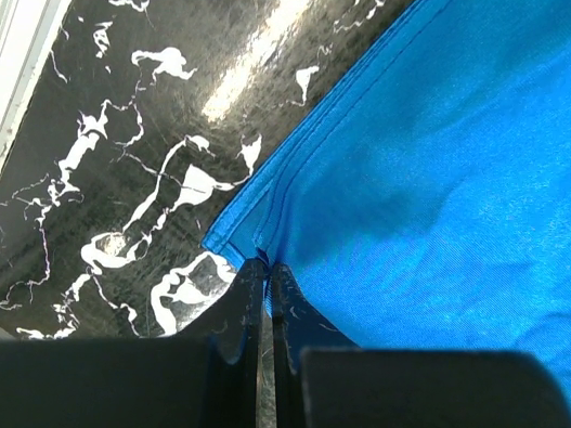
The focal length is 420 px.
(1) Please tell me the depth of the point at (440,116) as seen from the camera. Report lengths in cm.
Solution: 12.8cm
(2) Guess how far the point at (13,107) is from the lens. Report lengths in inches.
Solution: 7.6in
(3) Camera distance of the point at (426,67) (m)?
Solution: 0.123m
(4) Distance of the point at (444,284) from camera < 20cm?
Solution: Yes
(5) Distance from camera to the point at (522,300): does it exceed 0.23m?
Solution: No
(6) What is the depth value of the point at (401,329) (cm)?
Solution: 17.7cm
